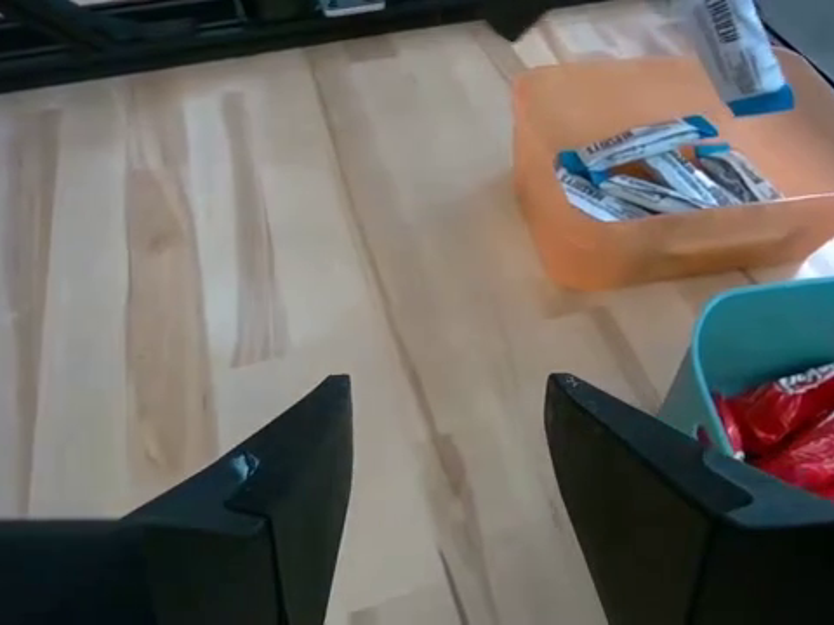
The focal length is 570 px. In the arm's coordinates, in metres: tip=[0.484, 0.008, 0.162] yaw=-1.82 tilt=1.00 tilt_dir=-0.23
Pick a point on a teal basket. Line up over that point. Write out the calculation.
Teal basket: at (779, 328)
Going straight down, the gripper lands at: (447, 584)
Gap right in the image ≈ 0.150 m
Gap up in the image ≈ 0.094 m
Image right, in the arm's axes = (cos(yaw), sin(yaw)) = (cos(-1.82), sin(-1.82)) = (-0.247, -0.969)
Image up, in the arm's axes = (-sin(yaw), cos(yaw)) = (0.969, -0.247)
Move = gap right × image right + gap up × image up = 0.150 × (-0.247, -0.969) + 0.094 × (0.969, -0.247) = (0.054, -0.169) m
Target = tip + move = (0.484, 0.008) + (0.054, -0.169) = (0.538, -0.161) m
Distance to move = √(0.054² + (-0.169)²) = 0.177 m
Lined up already (within 0.02 m)? 0.177 ≥ 0.02, so no
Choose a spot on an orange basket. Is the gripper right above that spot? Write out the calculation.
Orange basket: at (814, 148)
Going straight down, the gripper lands at: (447, 584)
Gap right in the image ≈ 0.227 m
Gap up in the image ≈ 0.230 m
Image right, in the arm's axes = (cos(yaw), sin(yaw)) = (cos(-1.82), sin(-1.82)) = (-0.247, -0.969)
Image up, in the arm's axes = (-sin(yaw), cos(yaw)) = (0.969, -0.247)
Move = gap right × image right + gap up × image up = 0.227 × (-0.247, -0.969) + 0.230 × (0.969, -0.247) = (0.167, -0.277) m
Target = tip + move = (0.484, 0.008) + (0.167, -0.277) = (0.651, -0.269) m
Distance to move = √(0.167² + (-0.277)²) = 0.323 m
Lined up (within 0.02 m)? 0.323 ≥ 0.02, so no
